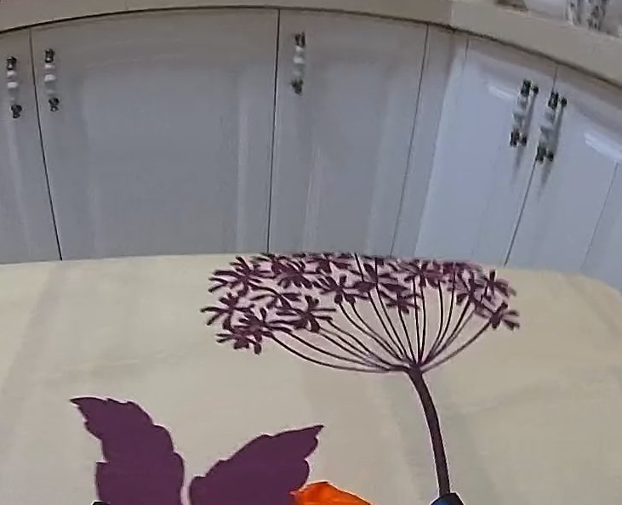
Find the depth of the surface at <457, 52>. around 38.3 in
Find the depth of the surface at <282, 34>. around 35.6 in
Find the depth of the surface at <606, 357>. around 9.6 in
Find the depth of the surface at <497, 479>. around 6.7 in
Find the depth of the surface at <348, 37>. around 37.0 in
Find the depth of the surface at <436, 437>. around 7.4 in
